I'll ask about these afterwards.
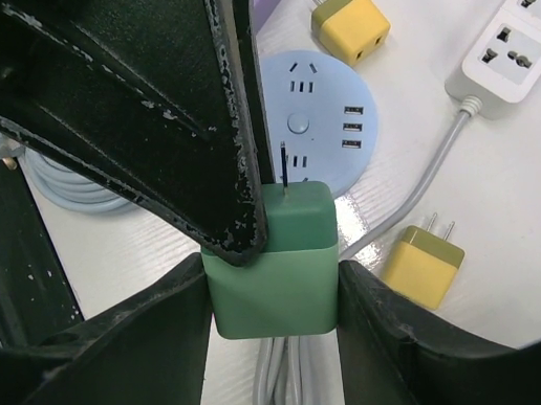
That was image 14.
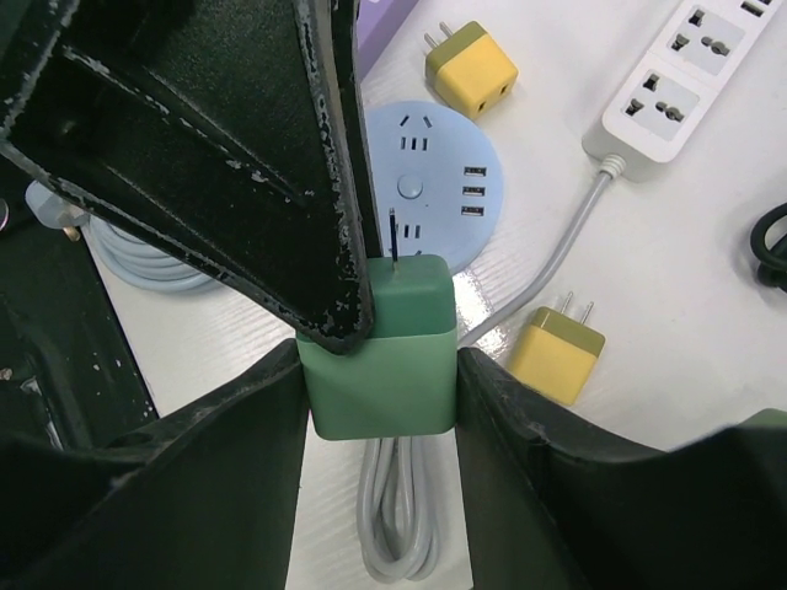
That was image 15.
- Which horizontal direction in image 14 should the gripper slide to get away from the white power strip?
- Left
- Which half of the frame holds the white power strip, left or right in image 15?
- Right
